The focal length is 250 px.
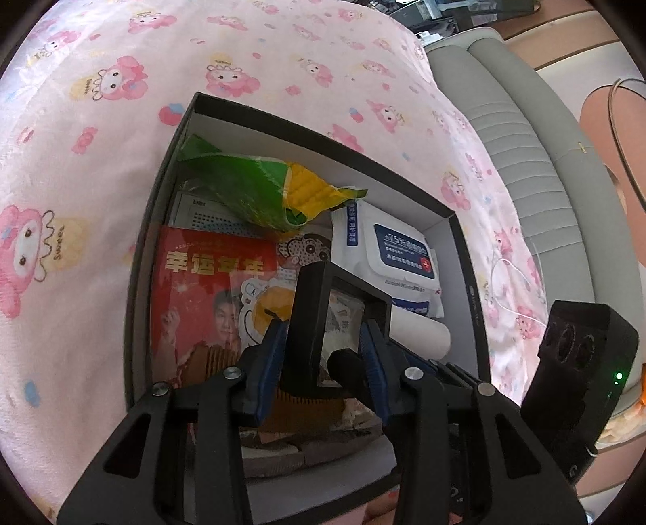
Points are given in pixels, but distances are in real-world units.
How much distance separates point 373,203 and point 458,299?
145mm

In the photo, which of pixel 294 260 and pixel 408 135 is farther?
pixel 408 135

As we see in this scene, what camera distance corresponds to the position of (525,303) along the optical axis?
41.0cm

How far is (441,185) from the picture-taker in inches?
15.03

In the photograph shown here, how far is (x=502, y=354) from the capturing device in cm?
33.6

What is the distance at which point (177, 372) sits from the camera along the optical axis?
11.7cm

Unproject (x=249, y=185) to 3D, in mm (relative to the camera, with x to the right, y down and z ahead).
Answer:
(-35, -38, 114)

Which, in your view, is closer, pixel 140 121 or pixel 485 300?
pixel 140 121

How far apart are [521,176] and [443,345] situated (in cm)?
62.1

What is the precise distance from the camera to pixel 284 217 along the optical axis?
0.373 feet

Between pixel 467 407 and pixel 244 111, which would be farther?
pixel 244 111

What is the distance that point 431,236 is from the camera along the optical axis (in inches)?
11.55

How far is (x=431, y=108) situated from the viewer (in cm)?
46.0

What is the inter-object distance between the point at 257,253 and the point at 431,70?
41.77 inches

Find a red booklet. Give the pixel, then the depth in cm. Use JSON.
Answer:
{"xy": [202, 291], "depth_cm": 14.4}

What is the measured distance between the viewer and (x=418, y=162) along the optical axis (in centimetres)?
37.7

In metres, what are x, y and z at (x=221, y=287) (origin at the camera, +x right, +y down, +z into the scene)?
(-0.065, 0.015, 0.152)

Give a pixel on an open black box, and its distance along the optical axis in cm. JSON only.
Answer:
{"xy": [316, 140], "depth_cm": 16.1}

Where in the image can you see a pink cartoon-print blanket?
(101, 121)

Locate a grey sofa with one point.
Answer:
(525, 162)

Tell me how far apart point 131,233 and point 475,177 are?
63.8 centimetres
